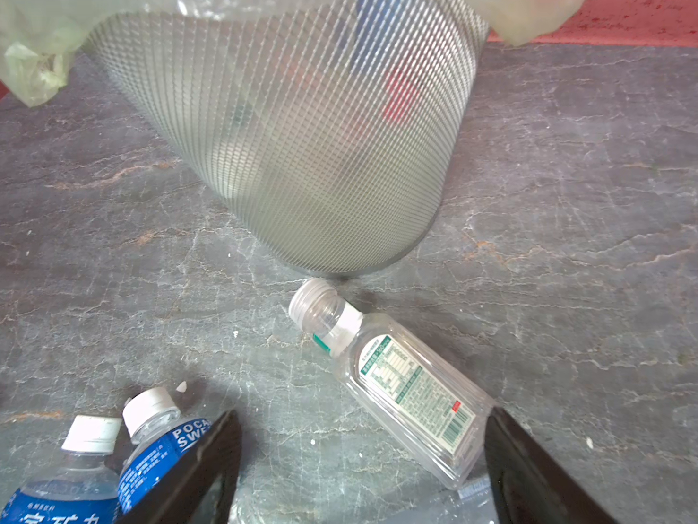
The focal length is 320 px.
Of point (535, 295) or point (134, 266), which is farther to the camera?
point (134, 266)

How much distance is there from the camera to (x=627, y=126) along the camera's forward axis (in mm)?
329

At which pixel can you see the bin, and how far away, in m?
(327, 143), 0.151 m

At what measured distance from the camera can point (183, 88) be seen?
0.123 meters

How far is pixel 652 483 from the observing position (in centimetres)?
21.5

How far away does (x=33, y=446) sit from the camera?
28.8 centimetres

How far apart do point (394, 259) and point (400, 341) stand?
0.314 feet

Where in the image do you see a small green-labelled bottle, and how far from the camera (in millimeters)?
(405,388), 206 millimeters

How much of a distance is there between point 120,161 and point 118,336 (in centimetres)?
23.0

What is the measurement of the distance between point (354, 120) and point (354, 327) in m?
0.145

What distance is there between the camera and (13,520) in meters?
0.207

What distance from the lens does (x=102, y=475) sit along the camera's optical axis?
0.241 meters

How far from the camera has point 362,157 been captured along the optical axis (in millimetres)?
167

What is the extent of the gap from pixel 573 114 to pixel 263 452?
1.463 ft

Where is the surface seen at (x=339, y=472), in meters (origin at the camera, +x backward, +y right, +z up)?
(-0.246, -0.007, -0.147)

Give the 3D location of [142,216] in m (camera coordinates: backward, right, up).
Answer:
(-0.376, -0.239, 0.051)

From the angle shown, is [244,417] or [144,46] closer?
[144,46]

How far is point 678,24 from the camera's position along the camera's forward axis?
0.368m

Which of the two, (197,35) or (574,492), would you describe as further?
(197,35)
